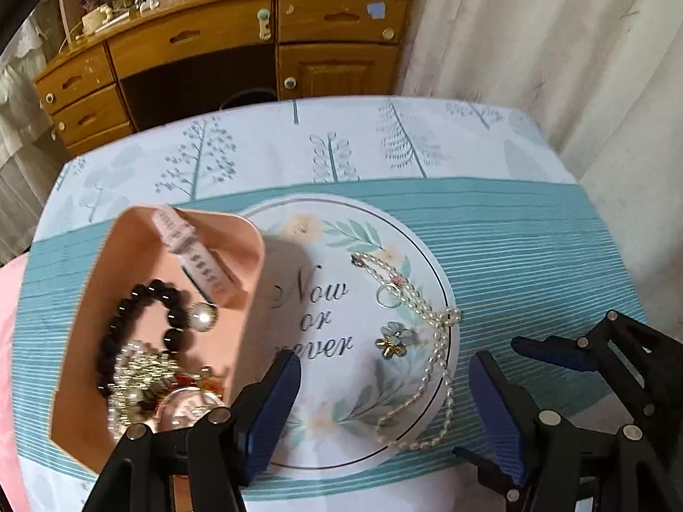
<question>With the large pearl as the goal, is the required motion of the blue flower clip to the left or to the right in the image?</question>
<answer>Left.</answer>
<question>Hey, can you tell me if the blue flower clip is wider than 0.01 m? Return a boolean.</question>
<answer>True</answer>
